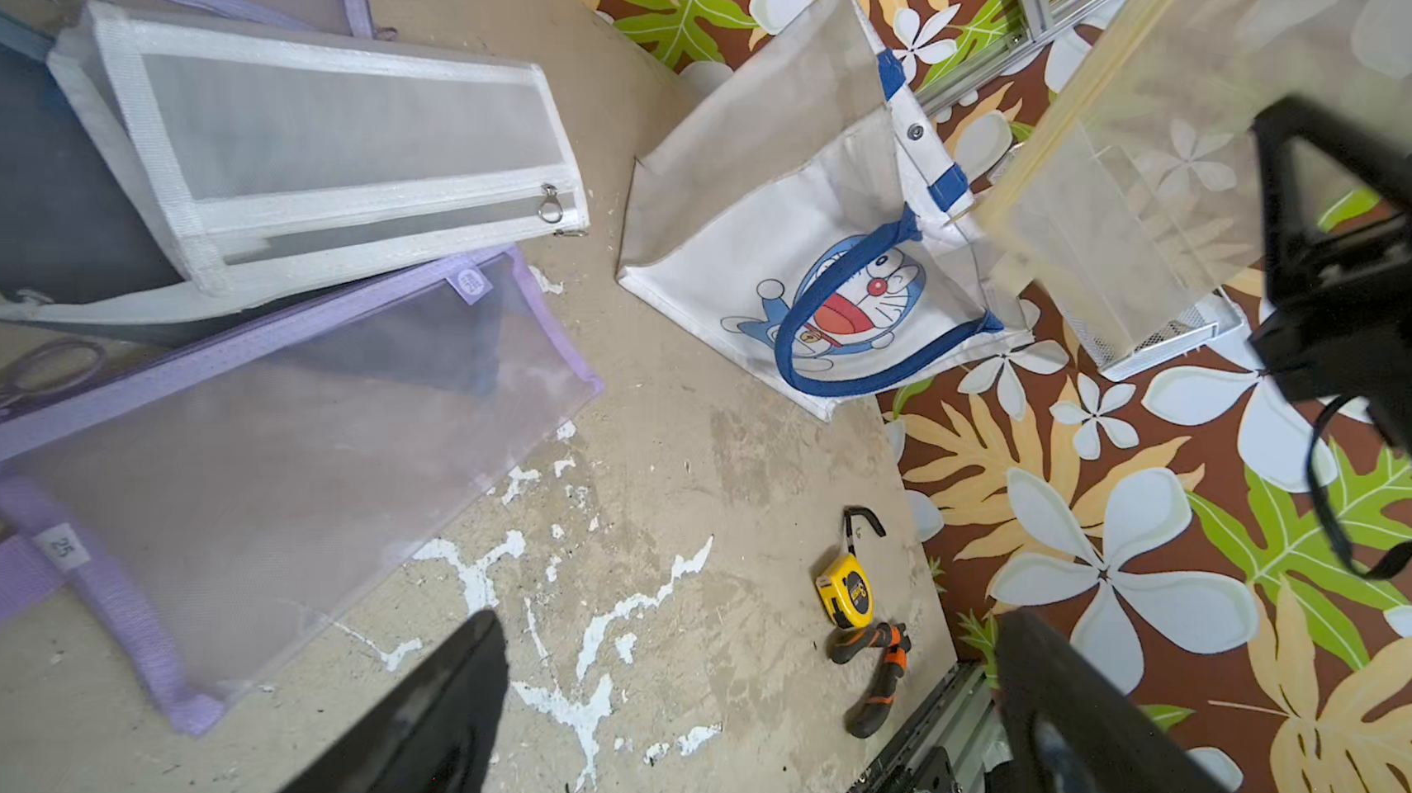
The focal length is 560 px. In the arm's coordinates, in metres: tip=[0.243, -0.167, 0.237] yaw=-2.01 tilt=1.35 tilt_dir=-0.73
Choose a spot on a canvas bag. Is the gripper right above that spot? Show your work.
Canvas bag: at (793, 242)
Going straight down, the gripper lands at: (269, 760)
Gap right in the image ≈ 0.149 m
Gap up in the image ≈ 0.304 m
Image right, in the arm's axes = (cos(yaw), sin(yaw)) = (cos(-2.01), sin(-2.01)) = (-0.425, -0.905)
Image up, in the arm's axes = (-sin(yaw), cos(yaw)) = (0.905, -0.425)
Move = gap right × image right + gap up × image up = 0.149 × (-0.425, -0.905) + 0.304 × (0.905, -0.425) = (0.212, -0.264) m
Target = tip + move = (0.243, -0.167) + (0.212, -0.264) = (0.455, -0.431) m
Distance to move = √(0.212² + (-0.264)²) = 0.339 m
Lined up (within 0.02 m)? 0.339 ≥ 0.02, so no
